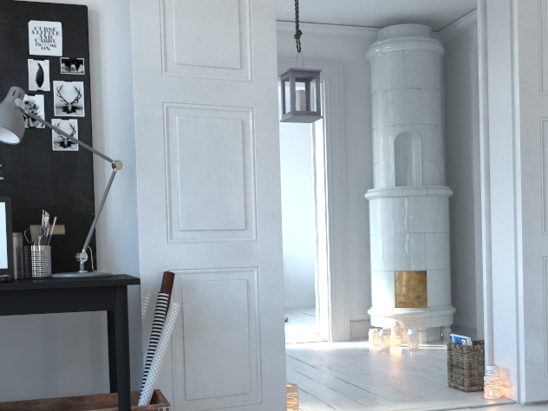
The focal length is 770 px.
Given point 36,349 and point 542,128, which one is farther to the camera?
point 542,128

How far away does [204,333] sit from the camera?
3.37 m

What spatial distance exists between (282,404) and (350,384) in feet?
4.07

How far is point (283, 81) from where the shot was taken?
525 centimetres

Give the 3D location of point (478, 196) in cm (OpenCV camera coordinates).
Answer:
(175, -8, 655)

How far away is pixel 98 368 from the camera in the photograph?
11.1 ft

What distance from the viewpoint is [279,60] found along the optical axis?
6811 mm

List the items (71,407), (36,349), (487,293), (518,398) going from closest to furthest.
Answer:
(71,407)
(36,349)
(518,398)
(487,293)

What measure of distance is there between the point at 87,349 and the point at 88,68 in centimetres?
121

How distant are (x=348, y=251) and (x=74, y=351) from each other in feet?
12.8

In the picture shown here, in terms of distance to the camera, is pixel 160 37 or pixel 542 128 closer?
pixel 160 37

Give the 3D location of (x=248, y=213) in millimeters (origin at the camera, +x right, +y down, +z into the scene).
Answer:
(-115, 39, 3496)

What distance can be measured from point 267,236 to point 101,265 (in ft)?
2.45

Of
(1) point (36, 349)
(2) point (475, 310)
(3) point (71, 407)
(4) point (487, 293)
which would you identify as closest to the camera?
(3) point (71, 407)

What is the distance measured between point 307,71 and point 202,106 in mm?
1850

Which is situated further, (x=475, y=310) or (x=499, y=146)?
(x=475, y=310)

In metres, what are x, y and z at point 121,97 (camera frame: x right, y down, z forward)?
(-0.67, -0.47, 3.47)

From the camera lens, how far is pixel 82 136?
336 centimetres

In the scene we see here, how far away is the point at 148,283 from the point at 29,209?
0.58 m

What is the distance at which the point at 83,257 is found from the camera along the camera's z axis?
3.10 m

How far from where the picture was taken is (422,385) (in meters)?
4.52

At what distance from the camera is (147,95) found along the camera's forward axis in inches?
131

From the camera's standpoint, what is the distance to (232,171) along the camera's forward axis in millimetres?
3471
